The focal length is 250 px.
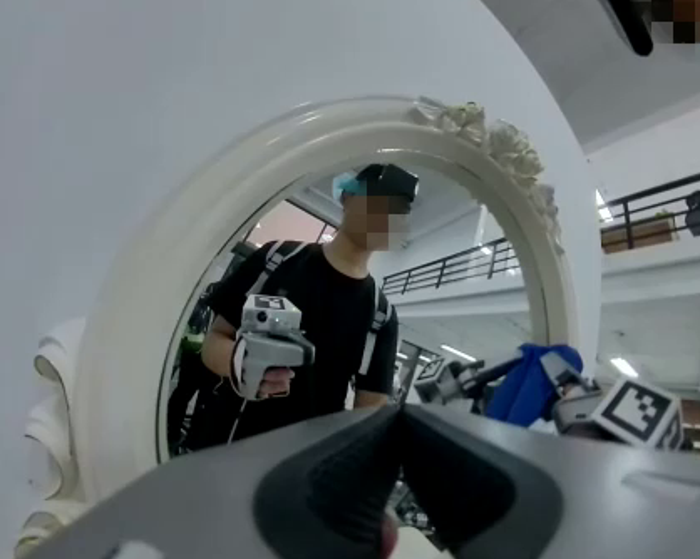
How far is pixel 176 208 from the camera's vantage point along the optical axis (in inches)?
5.78

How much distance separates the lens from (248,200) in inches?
6.30

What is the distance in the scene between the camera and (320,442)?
7.4 centimetres

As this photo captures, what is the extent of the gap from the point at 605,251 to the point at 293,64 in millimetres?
3201

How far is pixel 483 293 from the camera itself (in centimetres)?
305.2

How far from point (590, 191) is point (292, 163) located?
848mm

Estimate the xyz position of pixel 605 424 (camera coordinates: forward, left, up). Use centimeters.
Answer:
(13.6, -21.8, -13.1)

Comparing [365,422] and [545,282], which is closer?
[365,422]

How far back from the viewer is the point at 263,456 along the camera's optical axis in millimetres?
66

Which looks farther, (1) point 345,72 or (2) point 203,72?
(1) point 345,72

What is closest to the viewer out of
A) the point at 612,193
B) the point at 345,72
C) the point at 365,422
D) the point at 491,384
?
the point at 365,422

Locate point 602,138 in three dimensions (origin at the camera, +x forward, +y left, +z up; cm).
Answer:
(211.2, -327.6, 195.1)

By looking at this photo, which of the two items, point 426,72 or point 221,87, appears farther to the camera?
point 426,72

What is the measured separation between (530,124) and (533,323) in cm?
43.4

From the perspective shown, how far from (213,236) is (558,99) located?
14.014 feet

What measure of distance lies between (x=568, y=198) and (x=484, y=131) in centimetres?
41.3

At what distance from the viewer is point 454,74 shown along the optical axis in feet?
1.089

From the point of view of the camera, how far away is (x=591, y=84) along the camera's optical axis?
1.773 meters

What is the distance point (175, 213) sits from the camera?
14.6cm

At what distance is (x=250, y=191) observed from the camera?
0.160 meters

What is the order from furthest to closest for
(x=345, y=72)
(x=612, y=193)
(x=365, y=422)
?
(x=612, y=193) > (x=345, y=72) > (x=365, y=422)

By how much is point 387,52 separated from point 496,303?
10.489 ft

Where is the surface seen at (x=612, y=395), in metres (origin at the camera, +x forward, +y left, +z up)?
(0.149, -0.240, -0.113)
